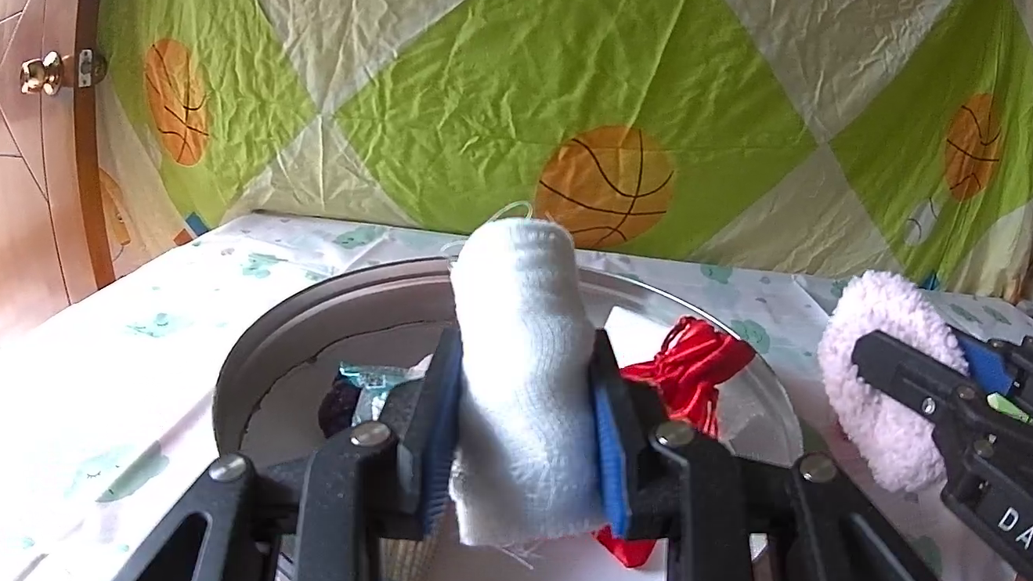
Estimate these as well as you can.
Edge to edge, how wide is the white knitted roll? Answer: Roughly 27 mm
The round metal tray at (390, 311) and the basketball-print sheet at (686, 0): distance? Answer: Roughly 400 mm
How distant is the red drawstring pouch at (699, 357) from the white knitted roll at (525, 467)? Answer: Roughly 147 mm
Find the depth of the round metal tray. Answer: Roughly 316 mm
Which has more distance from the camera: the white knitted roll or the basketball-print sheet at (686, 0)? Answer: The basketball-print sheet
